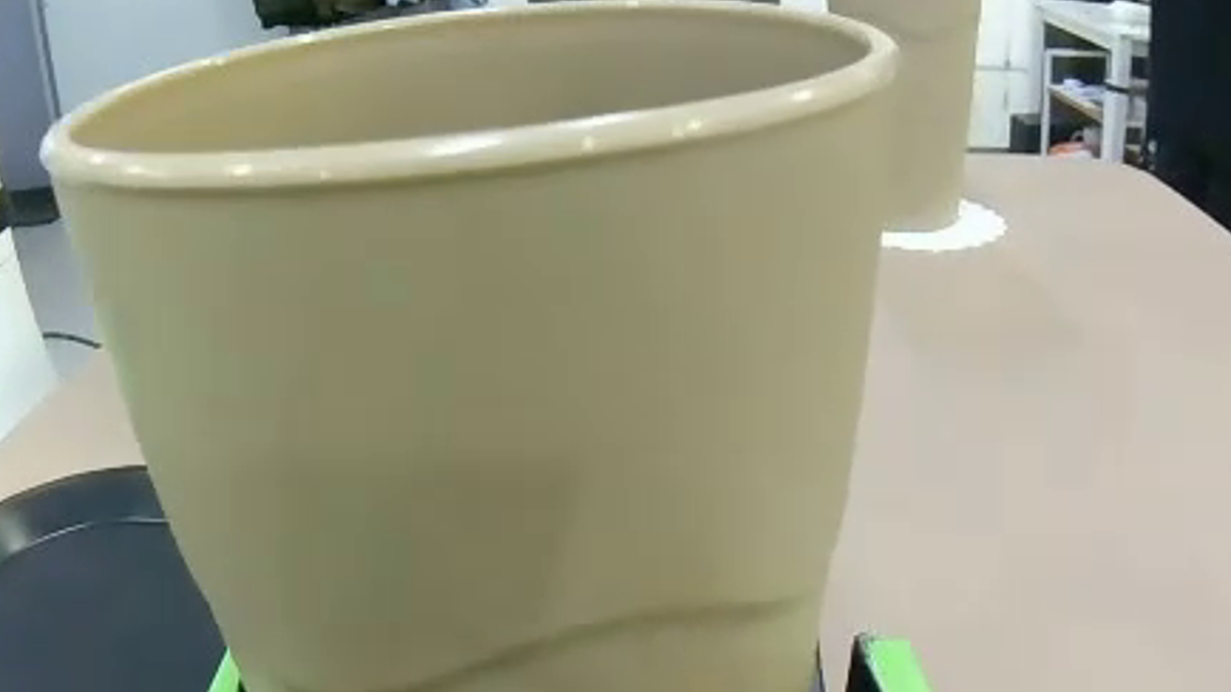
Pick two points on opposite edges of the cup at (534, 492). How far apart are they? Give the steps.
Physical span ~ 6.0 cm
Edge pixels: (149, 470), (840, 511)
Span in the image = sqrt((840 - 149)**2 + (511 - 470)**2) = 692 px
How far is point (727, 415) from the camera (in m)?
0.071
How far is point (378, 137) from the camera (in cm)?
11.7
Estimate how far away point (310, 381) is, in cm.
6.6
